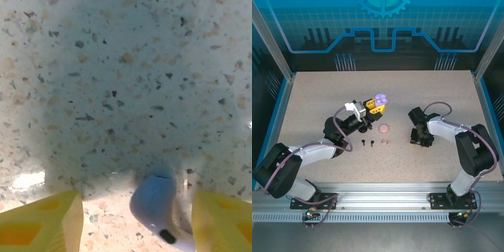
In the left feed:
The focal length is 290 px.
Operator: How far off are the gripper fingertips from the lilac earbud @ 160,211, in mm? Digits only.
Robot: 9
